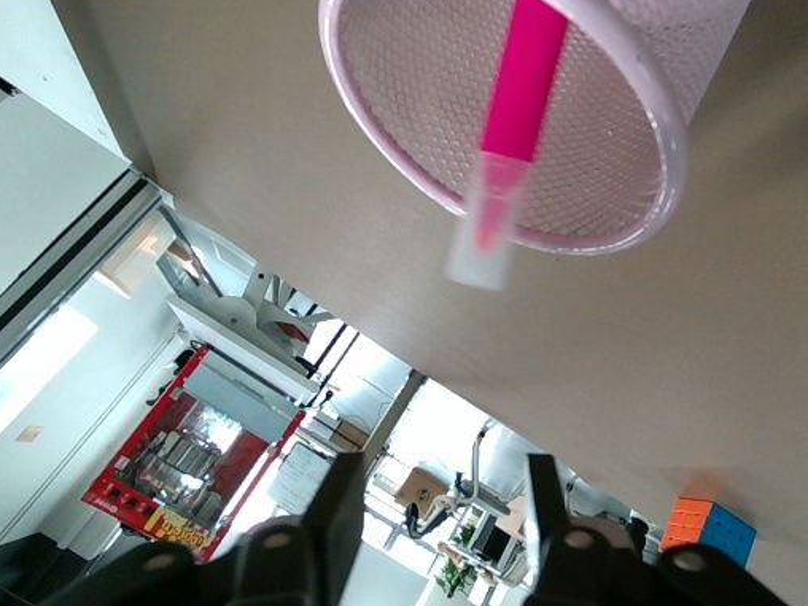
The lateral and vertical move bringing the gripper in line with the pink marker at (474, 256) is 0.9 centimetres to the right and 6.3 centimetres up.
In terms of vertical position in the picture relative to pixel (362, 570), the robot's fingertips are further up.
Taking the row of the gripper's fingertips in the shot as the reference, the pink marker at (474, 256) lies above it.
